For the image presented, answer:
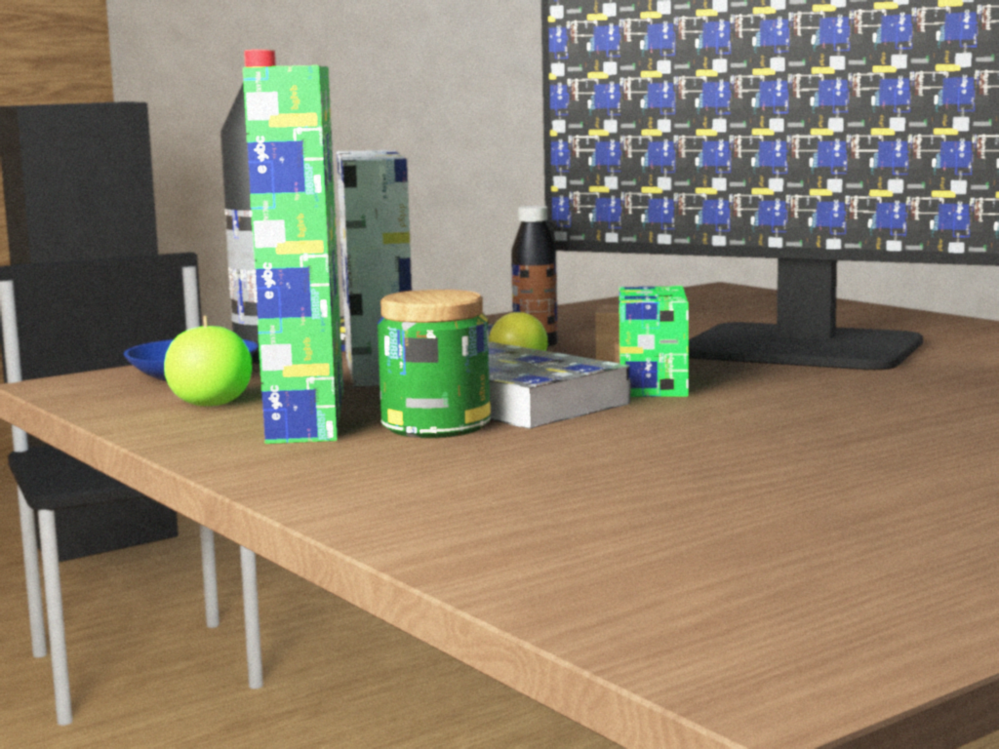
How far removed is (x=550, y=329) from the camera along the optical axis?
157.0 cm

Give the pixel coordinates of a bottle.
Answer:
[536, 270]

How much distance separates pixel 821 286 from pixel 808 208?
8.1 centimetres

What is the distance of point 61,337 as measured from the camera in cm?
315.3

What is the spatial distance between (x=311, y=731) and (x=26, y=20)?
9.705 feet

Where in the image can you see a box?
(372, 250)

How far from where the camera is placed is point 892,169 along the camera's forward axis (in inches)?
56.86

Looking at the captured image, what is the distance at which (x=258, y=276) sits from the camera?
116.3 cm

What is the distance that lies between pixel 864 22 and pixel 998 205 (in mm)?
215

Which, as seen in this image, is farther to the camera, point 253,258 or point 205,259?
point 205,259

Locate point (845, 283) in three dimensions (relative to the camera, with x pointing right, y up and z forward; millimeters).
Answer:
(1040, 274, 4501)

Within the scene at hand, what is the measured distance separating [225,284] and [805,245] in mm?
4004

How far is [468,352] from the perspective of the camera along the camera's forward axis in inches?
46.69

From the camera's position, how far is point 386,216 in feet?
4.49

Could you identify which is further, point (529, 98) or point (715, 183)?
point (529, 98)

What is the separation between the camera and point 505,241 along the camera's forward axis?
4871 millimetres

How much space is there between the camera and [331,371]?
118.2 centimetres

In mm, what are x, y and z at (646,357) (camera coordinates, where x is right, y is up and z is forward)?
(129, 15, 1316)

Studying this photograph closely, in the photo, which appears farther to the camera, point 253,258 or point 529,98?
point 529,98
